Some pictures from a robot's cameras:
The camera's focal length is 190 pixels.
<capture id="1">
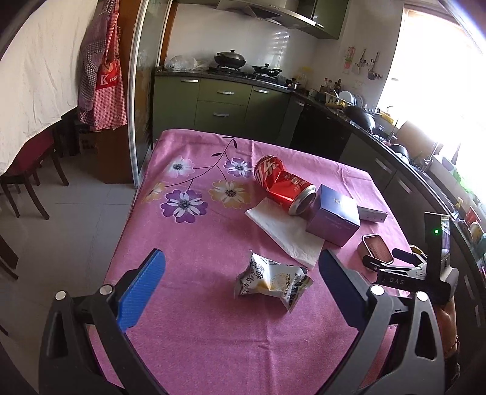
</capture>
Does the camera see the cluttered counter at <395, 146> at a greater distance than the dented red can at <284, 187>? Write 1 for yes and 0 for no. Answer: 1
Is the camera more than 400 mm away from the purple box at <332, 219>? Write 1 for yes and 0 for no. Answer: 0
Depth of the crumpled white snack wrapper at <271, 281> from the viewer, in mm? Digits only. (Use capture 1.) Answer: 182
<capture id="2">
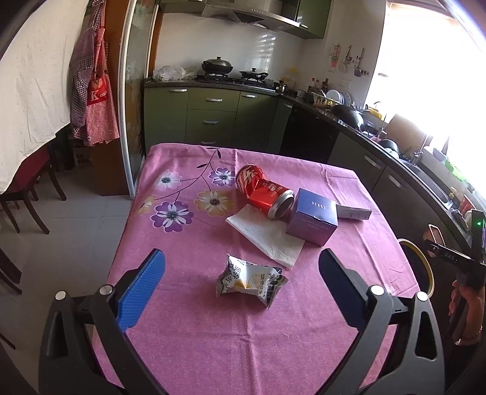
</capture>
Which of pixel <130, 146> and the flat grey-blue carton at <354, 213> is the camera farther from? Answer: pixel <130, 146>
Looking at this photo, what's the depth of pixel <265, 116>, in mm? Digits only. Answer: 1723
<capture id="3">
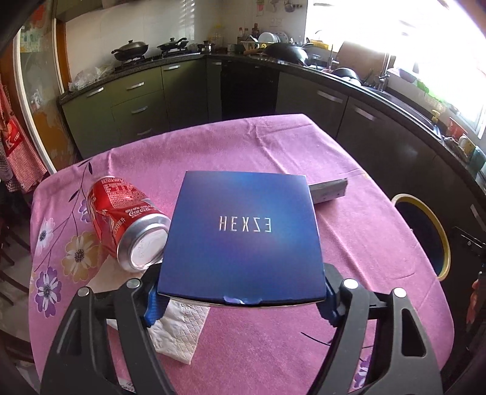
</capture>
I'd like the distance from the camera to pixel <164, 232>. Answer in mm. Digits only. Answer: 154
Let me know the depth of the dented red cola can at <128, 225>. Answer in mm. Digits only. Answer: 127
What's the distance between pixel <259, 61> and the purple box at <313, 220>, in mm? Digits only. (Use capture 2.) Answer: 2200
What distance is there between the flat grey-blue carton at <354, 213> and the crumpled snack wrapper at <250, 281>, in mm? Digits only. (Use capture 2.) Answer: 302
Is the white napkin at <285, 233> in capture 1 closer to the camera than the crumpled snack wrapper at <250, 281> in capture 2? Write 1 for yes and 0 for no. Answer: 0
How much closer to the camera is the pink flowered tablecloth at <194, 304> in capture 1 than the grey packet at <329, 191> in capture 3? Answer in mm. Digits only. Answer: 40
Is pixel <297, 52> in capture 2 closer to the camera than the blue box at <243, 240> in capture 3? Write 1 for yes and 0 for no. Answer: 0
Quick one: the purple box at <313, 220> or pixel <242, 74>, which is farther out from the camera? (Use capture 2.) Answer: pixel <242, 74>
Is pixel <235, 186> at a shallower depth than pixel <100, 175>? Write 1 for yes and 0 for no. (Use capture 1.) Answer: 1
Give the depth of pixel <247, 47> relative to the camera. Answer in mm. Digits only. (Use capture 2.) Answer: 1601
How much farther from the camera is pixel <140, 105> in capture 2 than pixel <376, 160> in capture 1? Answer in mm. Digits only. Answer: 490
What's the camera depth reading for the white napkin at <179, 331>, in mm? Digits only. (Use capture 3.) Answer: 126
